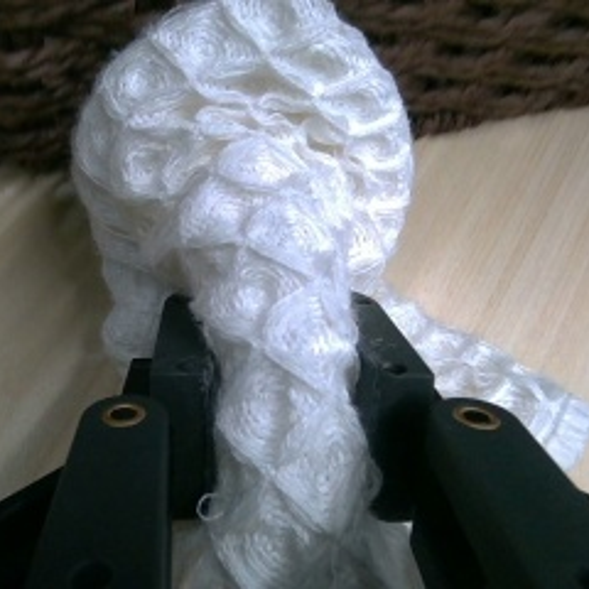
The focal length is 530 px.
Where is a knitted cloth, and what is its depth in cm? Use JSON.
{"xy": [244, 143], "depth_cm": 7.8}
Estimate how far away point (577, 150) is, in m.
0.163
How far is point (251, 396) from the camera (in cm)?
7.1
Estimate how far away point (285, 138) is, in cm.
8.1
